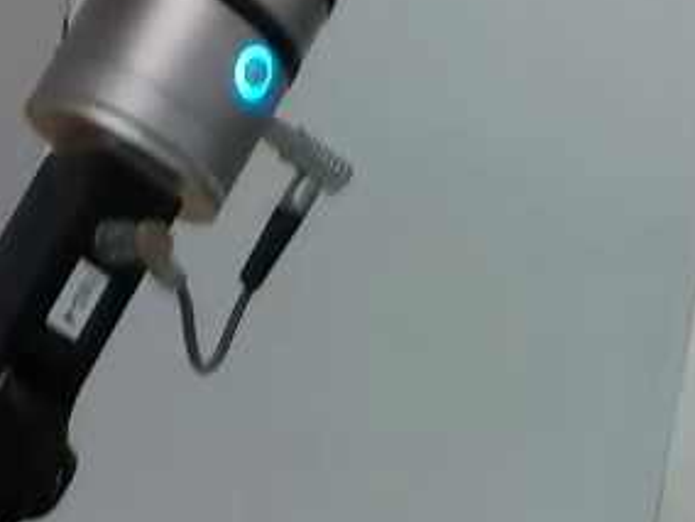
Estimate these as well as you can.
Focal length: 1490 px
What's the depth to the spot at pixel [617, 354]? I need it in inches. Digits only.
33.8
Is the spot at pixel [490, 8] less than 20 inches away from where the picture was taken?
no
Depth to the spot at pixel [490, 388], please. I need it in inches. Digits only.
34.3
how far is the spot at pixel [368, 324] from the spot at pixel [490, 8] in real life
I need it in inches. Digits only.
7.7
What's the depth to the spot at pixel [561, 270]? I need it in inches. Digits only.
34.1
